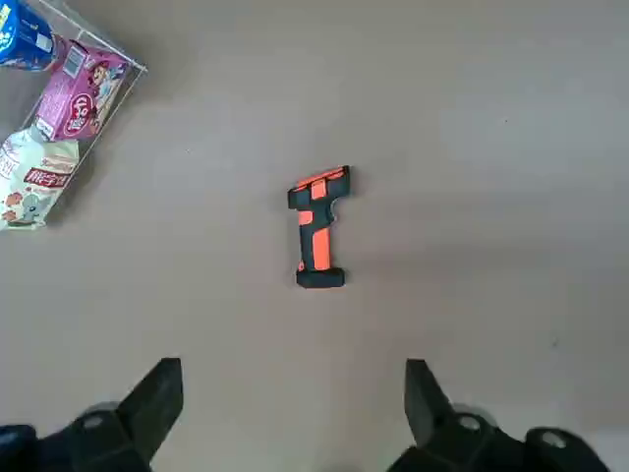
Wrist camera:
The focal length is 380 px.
Input: Looking at the wrist camera feed, what's the up/down separation between the scanner and the gripper's pointing line?
Output: Up by 0.7 inches
Input: How much approach distance remains between the fingertips and the scanner?
Output: 17.6 inches
